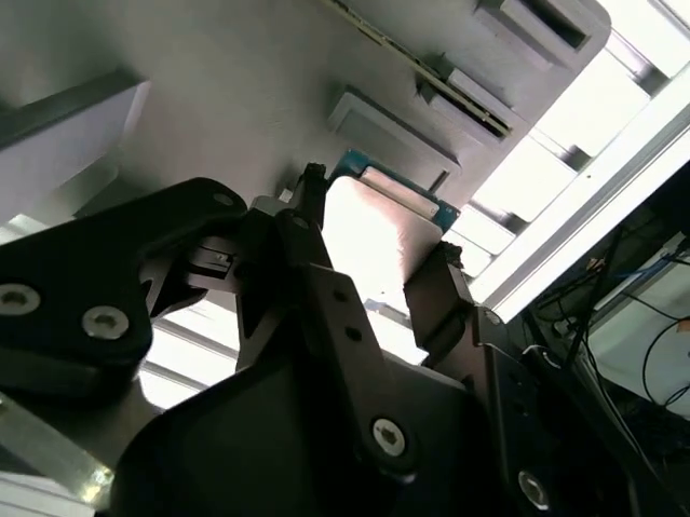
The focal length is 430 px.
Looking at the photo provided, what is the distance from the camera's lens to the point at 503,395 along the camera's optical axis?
84 millimetres

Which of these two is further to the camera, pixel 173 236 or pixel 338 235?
pixel 338 235

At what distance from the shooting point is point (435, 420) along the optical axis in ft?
0.255

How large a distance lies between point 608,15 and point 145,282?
181mm

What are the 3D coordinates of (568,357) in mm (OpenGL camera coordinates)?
(510, -227, -975)

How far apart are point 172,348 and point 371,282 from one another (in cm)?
16.5

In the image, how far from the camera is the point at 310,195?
126 mm

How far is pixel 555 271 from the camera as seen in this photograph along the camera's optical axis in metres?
0.226

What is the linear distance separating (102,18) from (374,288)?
0.472 ft

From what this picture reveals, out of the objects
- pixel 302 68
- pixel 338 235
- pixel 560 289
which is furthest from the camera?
pixel 560 289

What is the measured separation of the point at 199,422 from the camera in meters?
0.060

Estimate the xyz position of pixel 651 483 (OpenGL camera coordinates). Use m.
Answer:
(0.058, -0.042, -0.080)

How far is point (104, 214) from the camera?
83 mm

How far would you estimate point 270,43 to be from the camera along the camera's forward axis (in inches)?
6.40

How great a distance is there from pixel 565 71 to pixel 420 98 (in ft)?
0.185

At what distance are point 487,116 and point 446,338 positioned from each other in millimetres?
82

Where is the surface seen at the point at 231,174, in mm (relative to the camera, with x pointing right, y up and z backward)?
(-51, 38, -192)

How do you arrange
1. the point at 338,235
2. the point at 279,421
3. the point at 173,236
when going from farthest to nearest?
the point at 338,235 > the point at 173,236 > the point at 279,421

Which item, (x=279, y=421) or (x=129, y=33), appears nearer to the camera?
(x=279, y=421)

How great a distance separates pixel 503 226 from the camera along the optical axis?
0.214 m

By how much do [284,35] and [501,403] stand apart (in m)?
0.147

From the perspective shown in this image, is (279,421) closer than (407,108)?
Yes

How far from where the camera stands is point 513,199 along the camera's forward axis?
8.06 inches
